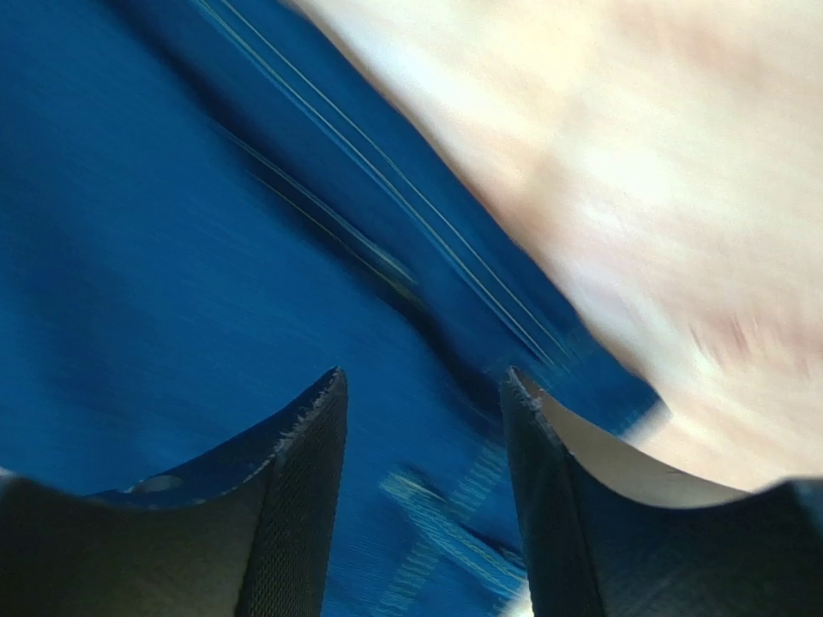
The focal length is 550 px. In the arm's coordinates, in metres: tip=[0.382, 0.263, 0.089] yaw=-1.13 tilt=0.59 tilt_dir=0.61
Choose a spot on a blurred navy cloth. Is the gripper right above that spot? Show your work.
Blurred navy cloth: at (81, 231)
Where the gripper would land: (448, 300)
Offset right in the image ≈ -0.142 m
Offset up in the image ≈ 0.026 m
Image right, in the arm's axes = (cos(yaw), sin(yaw)) = (cos(-1.13), sin(-1.13)) = (0.427, -0.904)
Image up, in the arm's axes = (-sin(yaw), cos(yaw)) = (0.904, 0.427)
Move = offset right × image right + offset up × image up = -0.142 × (0.427, -0.904) + 0.026 × (0.904, 0.427) = (-0.037, 0.139) m
New position = tip + move = (0.382, 0.263) + (-0.037, 0.139) = (0.345, 0.402) m
Length of the move = √((-0.037)² + 0.139²) = 0.144 m
Lined up (within 0.02 m)? 0.144 ≥ 0.02, so no
